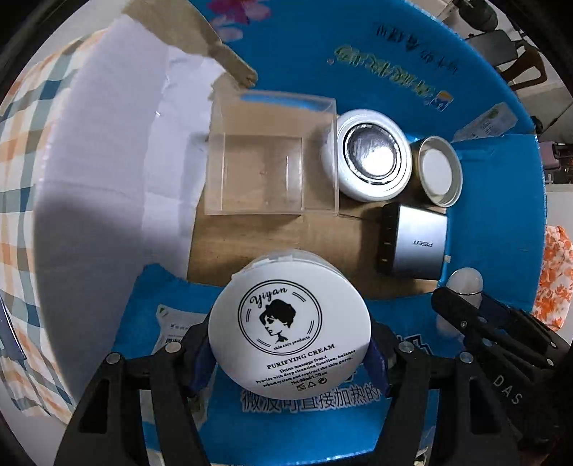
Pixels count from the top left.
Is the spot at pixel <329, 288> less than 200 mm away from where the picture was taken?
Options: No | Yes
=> Yes
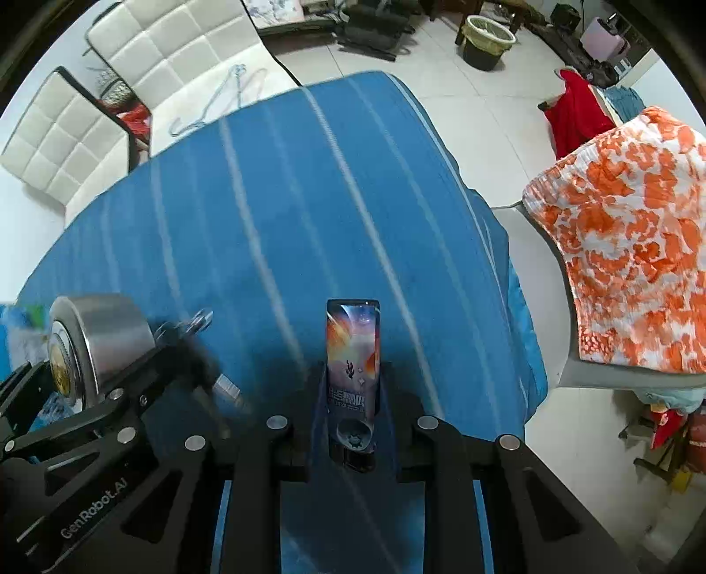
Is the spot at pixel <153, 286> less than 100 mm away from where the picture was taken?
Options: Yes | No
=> No
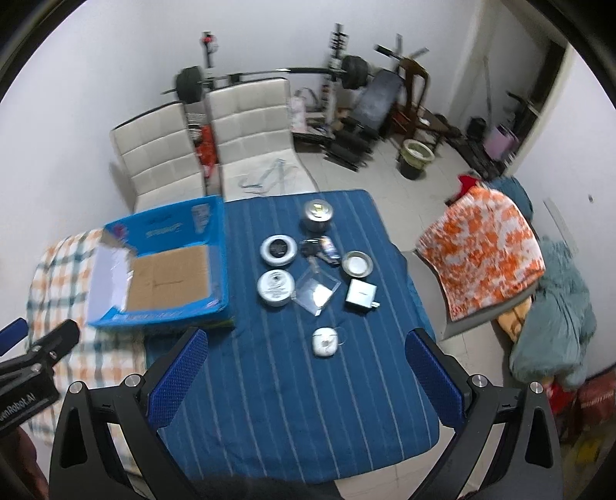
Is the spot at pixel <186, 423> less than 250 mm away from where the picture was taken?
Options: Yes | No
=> No
